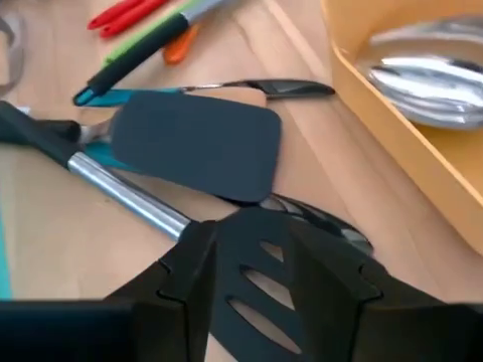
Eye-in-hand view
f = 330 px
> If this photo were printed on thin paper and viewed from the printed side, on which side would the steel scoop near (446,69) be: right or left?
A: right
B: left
A
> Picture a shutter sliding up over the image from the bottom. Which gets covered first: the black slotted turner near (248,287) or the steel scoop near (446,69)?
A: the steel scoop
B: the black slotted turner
B
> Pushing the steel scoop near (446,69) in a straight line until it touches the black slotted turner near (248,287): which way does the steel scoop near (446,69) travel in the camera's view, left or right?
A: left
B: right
A
